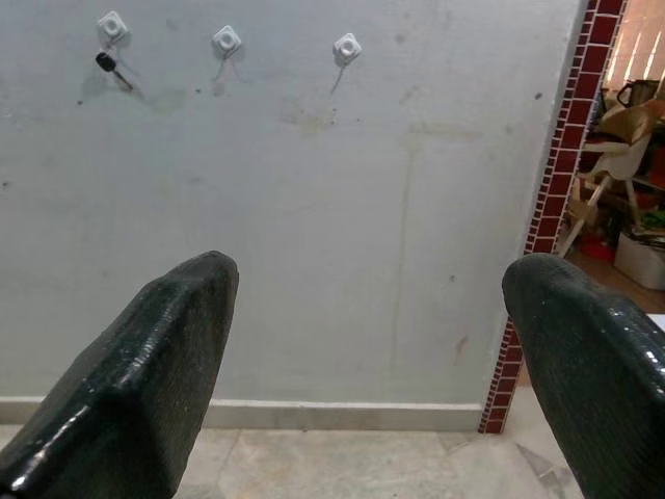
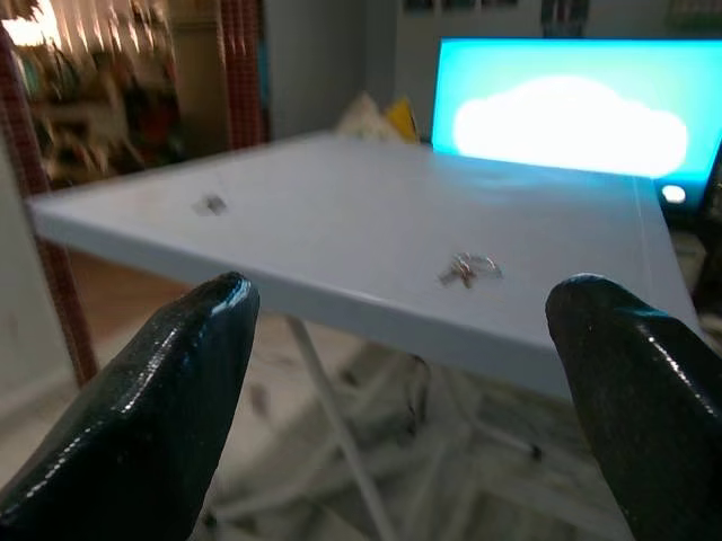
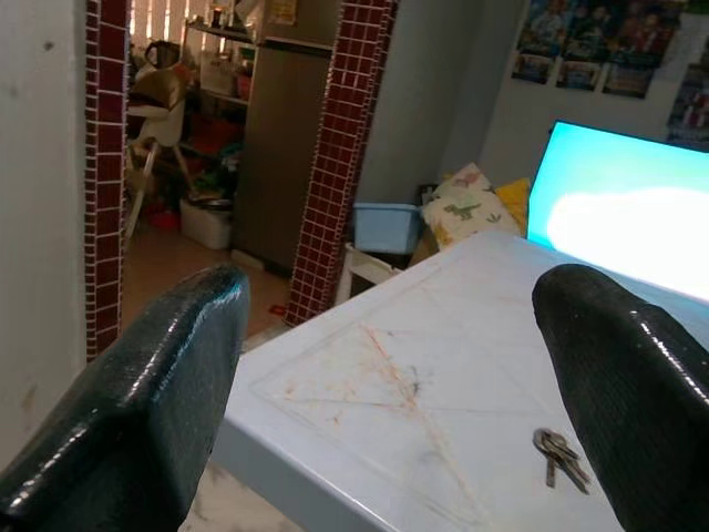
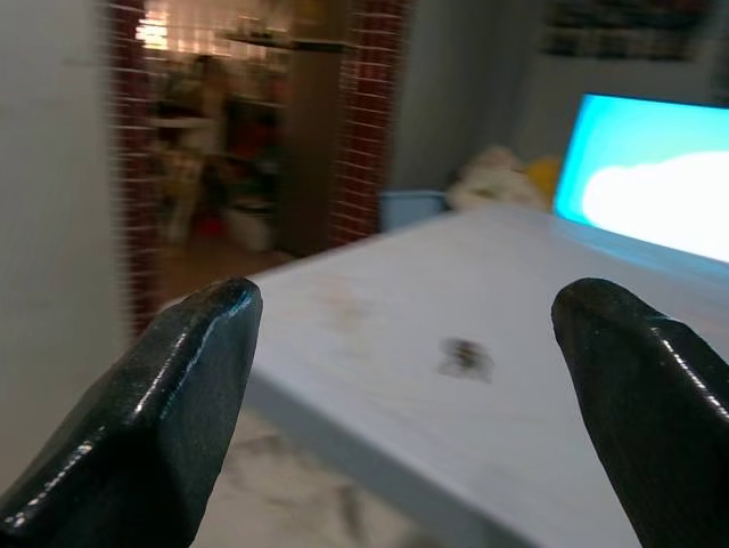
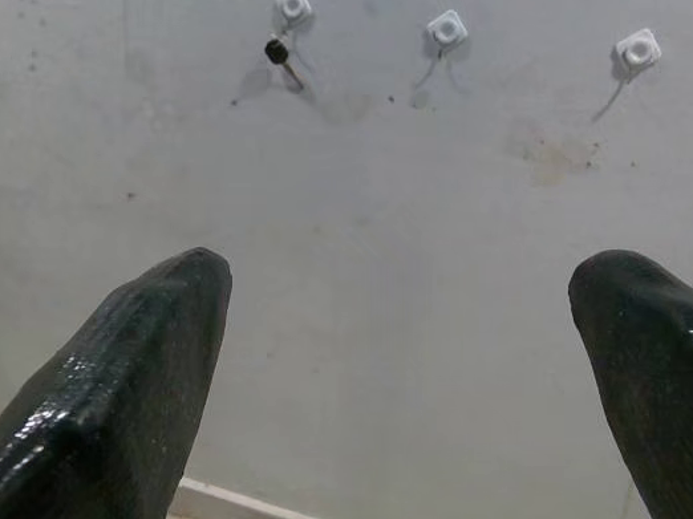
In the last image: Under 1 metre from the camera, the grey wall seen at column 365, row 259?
yes

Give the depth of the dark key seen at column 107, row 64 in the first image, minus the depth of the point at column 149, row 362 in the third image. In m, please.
0.741 metres

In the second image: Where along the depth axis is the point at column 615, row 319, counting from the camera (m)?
0.078 metres

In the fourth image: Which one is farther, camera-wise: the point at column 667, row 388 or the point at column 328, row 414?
the point at column 328, row 414

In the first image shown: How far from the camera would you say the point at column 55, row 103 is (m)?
0.839 metres

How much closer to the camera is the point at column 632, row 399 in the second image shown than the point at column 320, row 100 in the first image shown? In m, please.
0.784 metres

